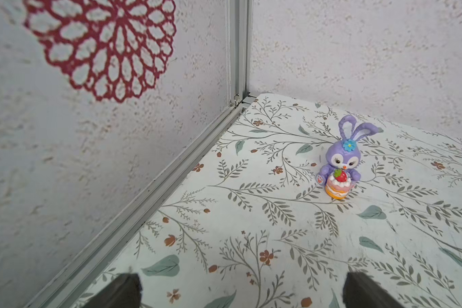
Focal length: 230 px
Looking at the image, how far left or right of the fingertips is the small purple bunny? Measure in inches.
=> Best guess: 4.0 inches right.
How far in front of the end effector tip, along its axis, is the small purple bunny? Measure in inches.
=> 6.0 inches from the fingertips.
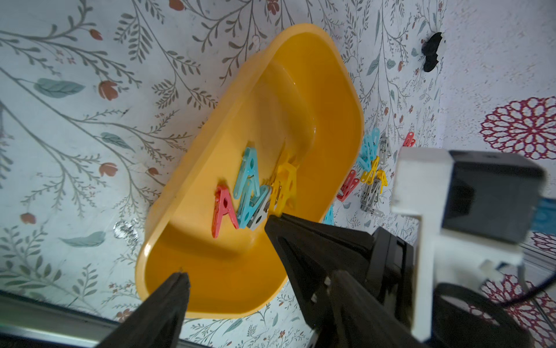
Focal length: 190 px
Looking at the image, how far left or right of the fingertips is the red peg at pixel (354, 183)? Measure in inches.
=> Best guess: 6.8 inches right.
How far in front of the end effector tip, along its axis, is the red peg at pixel (354, 183)? Measure in inches.
=> 10.2 inches from the fingertips.
